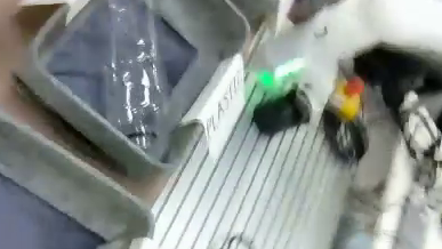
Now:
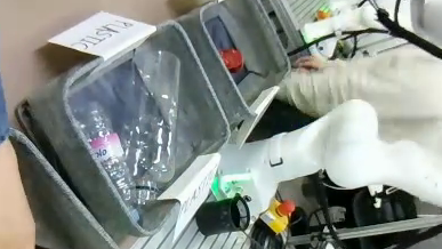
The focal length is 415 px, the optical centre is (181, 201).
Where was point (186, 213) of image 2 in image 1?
[218, 129]
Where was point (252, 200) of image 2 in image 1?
[314, 86]
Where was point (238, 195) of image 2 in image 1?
[295, 85]
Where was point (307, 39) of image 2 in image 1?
out of view
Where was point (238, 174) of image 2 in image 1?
[289, 65]
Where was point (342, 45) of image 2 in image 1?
out of view
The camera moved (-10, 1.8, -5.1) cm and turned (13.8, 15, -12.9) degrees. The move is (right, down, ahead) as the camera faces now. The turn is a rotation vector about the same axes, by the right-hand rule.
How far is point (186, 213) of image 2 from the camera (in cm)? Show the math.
Same point in image 1: (218, 129)
Lens distortion: small
Without the rotation = (218, 129) rotated by (-13.8, -15, 12.9) degrees = (113, 227)
Shift in x = 113 − 186 = -73 px
Pixels from centre = 113 − 181 = -68 px
Depth = (focal length × move right − pixels from centre × move ahead) ÷ shift = (415 × (-10) − (-68) × (-5.1)) ÷ (-73) = (-4150 − 346.8) ÷ (-73) = -4496.8 ÷ (-73) = 61.6 cm
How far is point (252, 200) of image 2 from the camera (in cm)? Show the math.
Same point in image 1: (314, 86)
Lens distortion: too large to triangulate
Depth ≈ 105.0 cm
